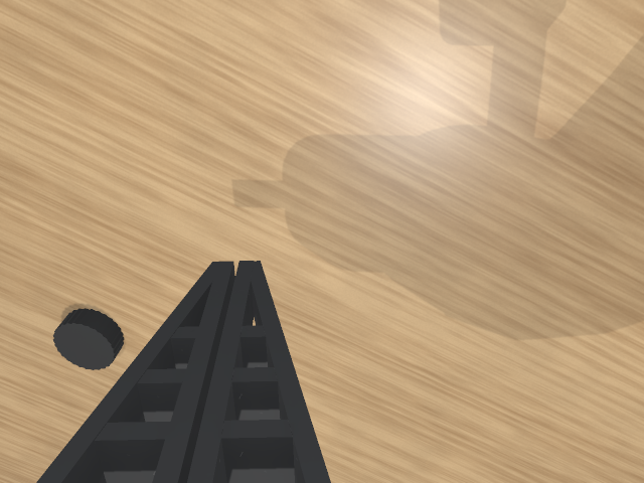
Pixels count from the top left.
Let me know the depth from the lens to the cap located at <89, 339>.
Maybe 28.4 centimeters.
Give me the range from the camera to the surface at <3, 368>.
Roughly 32.6 centimeters.
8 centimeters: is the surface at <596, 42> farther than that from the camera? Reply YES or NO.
YES
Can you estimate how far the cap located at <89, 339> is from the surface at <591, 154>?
Just about 24.6 centimeters.
